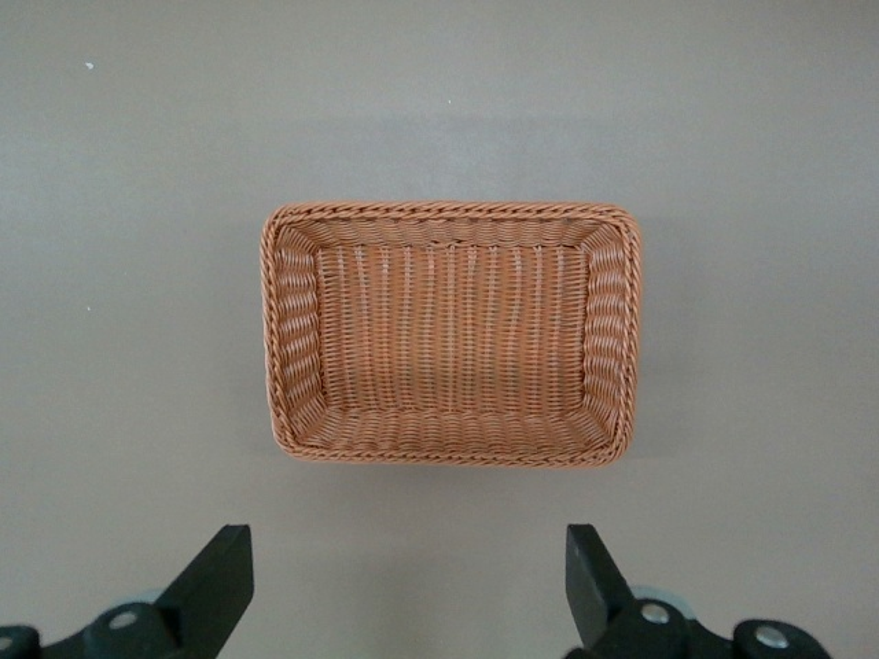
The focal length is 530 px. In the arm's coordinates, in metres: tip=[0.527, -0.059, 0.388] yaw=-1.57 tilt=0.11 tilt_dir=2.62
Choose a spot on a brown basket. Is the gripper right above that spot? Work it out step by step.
Brown basket: pixel (456, 332)
Where the gripper would land: (455, 325)
Error right in the picture ≈ 0.002 m
Error up in the picture ≈ -0.008 m
Picture right, in the arm's axes = (cos(yaw), sin(yaw)) = (cos(-1.57), sin(-1.57)) = (0.001, -1.000)
Picture up, in the arm's axes = (-sin(yaw), cos(yaw)) = (1.000, 0.001)
Move = error right × picture right + error up × picture up = 0.002 × (0.001, -1.000) + (-0.008) × (1.000, 0.001) = (-0.008, -0.002) m
New position = tip + move = (0.527, -0.059) + (-0.008, -0.002) = (0.519, -0.061) m
Length of the move = √((-0.008)² + (-0.002)²) = 0.008 m
Lined up (within 0.02 m)? 0.008 < 0.02, so yes
